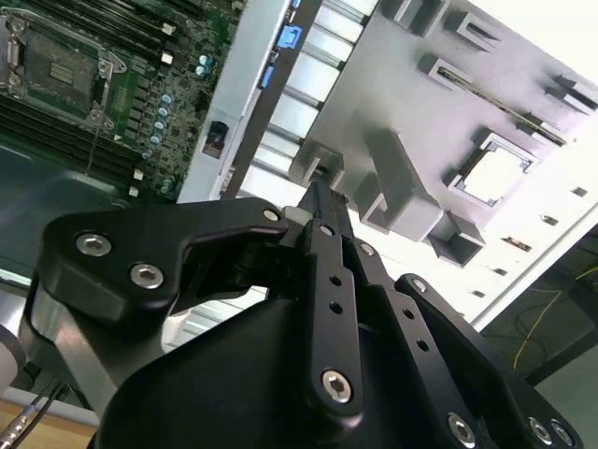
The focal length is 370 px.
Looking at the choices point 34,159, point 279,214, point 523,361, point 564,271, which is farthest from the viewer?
point 523,361

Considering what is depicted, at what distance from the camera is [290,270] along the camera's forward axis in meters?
0.11

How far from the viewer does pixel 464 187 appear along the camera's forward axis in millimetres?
363

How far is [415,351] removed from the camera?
0.258 feet

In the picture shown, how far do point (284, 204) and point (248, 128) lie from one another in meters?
0.10

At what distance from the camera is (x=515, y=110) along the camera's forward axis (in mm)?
334

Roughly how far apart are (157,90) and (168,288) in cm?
30.4

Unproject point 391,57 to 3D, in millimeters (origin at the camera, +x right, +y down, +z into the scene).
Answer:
(80, -142, 316)

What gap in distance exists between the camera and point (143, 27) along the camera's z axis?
0.979 ft

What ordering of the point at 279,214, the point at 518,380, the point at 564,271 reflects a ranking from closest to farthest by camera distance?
the point at 518,380 → the point at 279,214 → the point at 564,271

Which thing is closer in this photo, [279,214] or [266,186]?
[279,214]

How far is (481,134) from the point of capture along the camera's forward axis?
347 mm

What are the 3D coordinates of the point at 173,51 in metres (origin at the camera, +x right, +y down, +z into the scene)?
(-0.101, -0.139, 0.299)

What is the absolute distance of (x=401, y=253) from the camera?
1.411 feet

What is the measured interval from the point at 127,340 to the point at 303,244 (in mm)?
56

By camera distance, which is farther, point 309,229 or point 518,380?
point 309,229

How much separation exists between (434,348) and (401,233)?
0.542ft

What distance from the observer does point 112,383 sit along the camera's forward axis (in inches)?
2.40

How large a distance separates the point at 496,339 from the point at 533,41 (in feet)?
5.55

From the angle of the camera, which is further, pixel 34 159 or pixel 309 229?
pixel 34 159

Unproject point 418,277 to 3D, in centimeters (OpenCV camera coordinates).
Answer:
(4.0, 1.8, 12.2)

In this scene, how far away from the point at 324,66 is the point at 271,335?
299 millimetres

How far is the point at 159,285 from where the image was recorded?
0.07 meters
